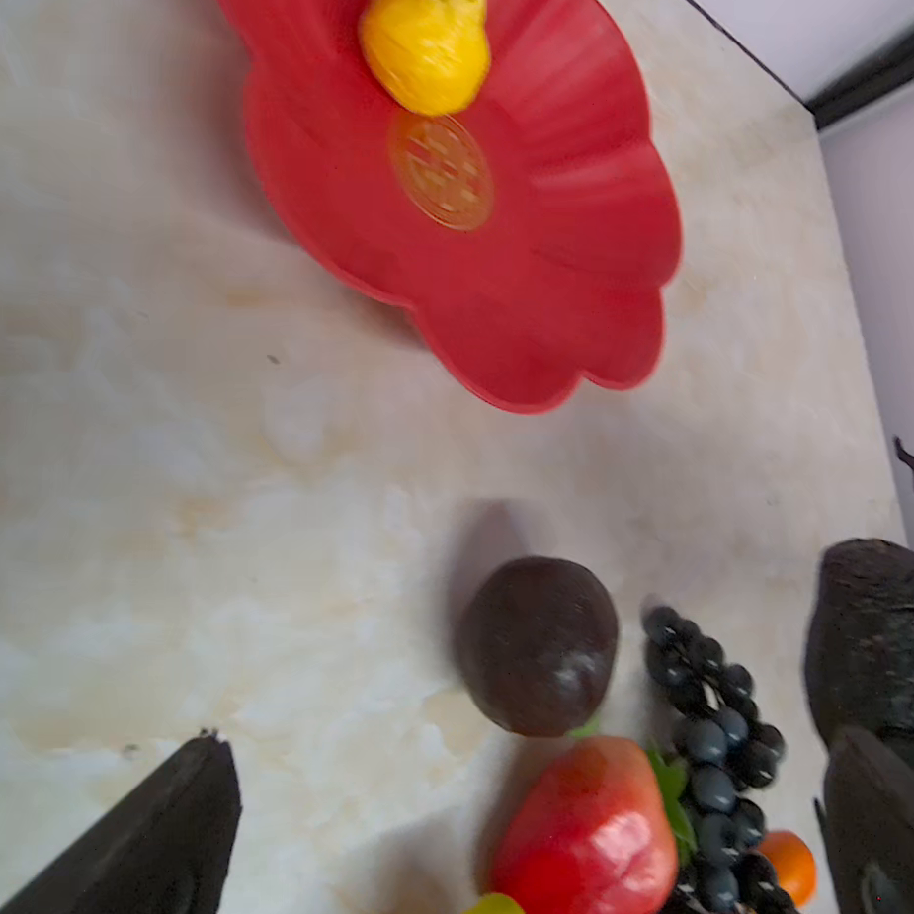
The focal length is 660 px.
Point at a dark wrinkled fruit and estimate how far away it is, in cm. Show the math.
Pixel: (535, 645)
Endpoints: (458, 627), (612, 663)
Size in pixels = √((612 - 458)² + (663 - 627)²) = 158 px
True size ≈ 5.7 cm
Distance = focal length · true size / size in pixels = 660 · 5.7 / 158 = 23.8 cm
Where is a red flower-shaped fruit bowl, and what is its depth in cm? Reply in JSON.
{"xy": [495, 217], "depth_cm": 33.6}
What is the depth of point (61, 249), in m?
0.20
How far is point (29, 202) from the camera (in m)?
0.20
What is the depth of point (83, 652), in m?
0.18
